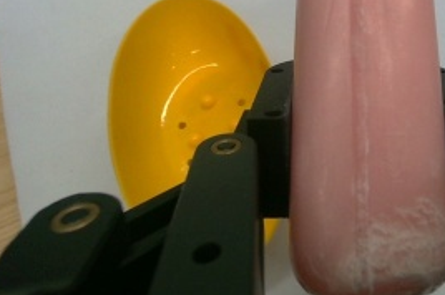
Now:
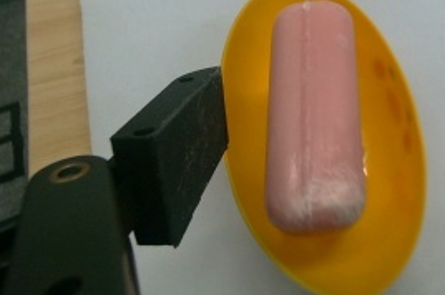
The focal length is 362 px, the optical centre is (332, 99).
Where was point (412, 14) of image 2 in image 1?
hidden
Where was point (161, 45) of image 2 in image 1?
[77, 63]
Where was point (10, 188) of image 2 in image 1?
out of view
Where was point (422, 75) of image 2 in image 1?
hidden
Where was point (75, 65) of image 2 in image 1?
out of view
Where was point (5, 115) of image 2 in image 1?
out of view
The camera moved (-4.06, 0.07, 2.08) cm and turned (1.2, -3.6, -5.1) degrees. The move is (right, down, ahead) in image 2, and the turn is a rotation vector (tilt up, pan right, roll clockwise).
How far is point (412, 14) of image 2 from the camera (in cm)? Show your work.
In image 1: hidden, so can't triangulate
Depth by eye ≈ 22.3 cm
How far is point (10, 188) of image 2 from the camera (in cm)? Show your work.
In image 1: out of view, so can't triangulate
Depth by eye ≈ 81.3 cm
